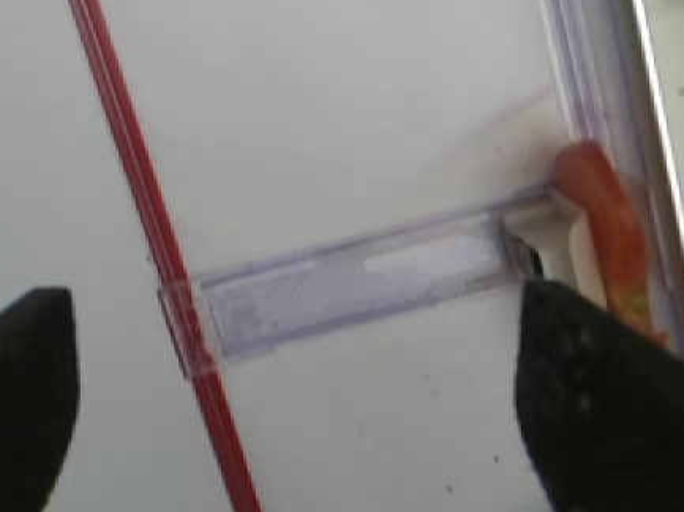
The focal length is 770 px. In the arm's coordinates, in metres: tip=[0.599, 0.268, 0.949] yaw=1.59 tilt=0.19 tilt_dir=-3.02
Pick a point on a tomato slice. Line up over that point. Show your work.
Tomato slice: at (586, 180)
Going straight down, the gripper lands at: (299, 150)
Gap right in the image ≈ 0.089 m
Gap up in the image ≈ -0.002 m
Image right, in the arm's axes = (cos(yaw), sin(yaw)) = (cos(1.59), sin(1.59)) = (-0.019, 1.000)
Image up, in the arm's axes = (-sin(yaw), cos(yaw)) = (-1.000, -0.019)
Move = gap right * image right + gap up * image up = 0.089 * (-0.019, 1.000) + (-0.002) * (-1.000, -0.019) = (0.000, 0.089) m
New position = tip + move = (0.599, 0.268) + (0.000, 0.089) = (0.599, 0.357) m
Length of the move = sqrt(0.000^2 + 0.089^2) = 0.089 m
Lined up before moving (within 0.02 m)? 0.089 >= 0.02, so no
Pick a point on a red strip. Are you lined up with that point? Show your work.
Red strip: at (141, 182)
Going straight down, the gripper lands at: (299, 150)
Gap right in the image ≈ -0.060 m
Gap up in the image ≈ -0.013 m
Image right, in the arm's axes = (cos(yaw), sin(yaw)) = (cos(1.59), sin(1.59)) = (-0.019, 1.000)
Image up, in the arm's axes = (-sin(yaw), cos(yaw)) = (-1.000, -0.019)
Move = gap right * image right + gap up * image up = -0.060 * (-0.019, 1.000) + (-0.013) * (-1.000, -0.019) = (0.014, -0.060) m
New position = tip + move = (0.599, 0.268) + (0.014, -0.060) = (0.613, 0.208) m
Length of the move = sqrt(0.014^2 + (-0.060)^2) = 0.062 m
Lined up (within 0.02 m)? 0.062 >= 0.02, so no
